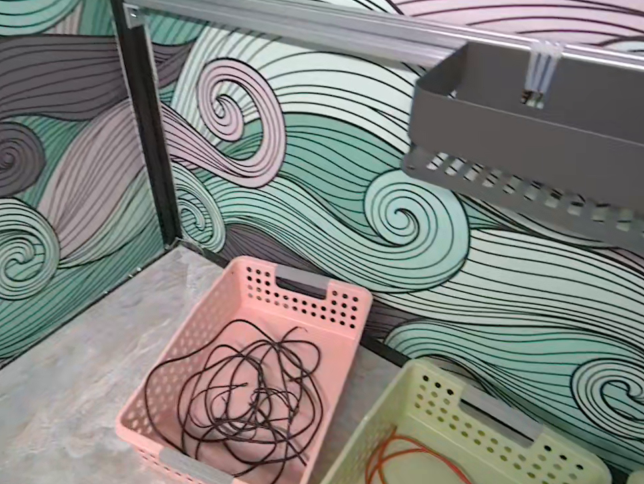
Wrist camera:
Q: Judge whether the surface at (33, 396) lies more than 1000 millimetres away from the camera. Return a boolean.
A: False
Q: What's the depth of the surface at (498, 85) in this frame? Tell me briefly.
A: Looks like 401 millimetres.
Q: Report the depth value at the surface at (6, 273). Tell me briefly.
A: The camera is 611 millimetres from the surface at (6, 273).
